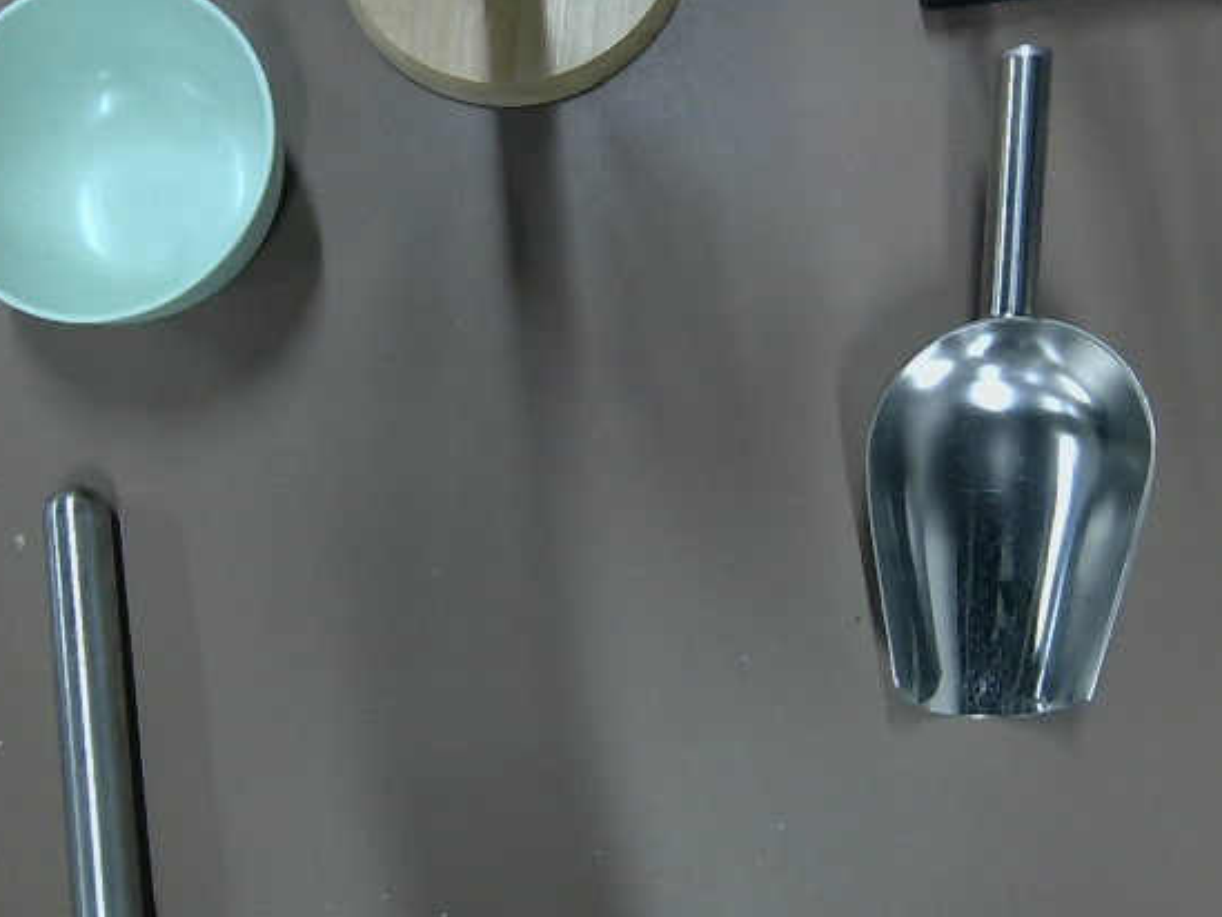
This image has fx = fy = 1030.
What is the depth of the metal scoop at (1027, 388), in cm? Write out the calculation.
Real size ≈ 8.1 cm
Edge pixels: (911, 362), (1150, 417)
Size in pixels = sqrt((1150 - 911)^2 + (417 - 362)^2) = 245 px
Distance from the camera = focal length * real size / size in pixels = 1030 * 8.1 / 245 = 34.1 cm
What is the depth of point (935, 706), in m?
0.374
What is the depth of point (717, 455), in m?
0.402
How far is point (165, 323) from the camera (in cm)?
42.7
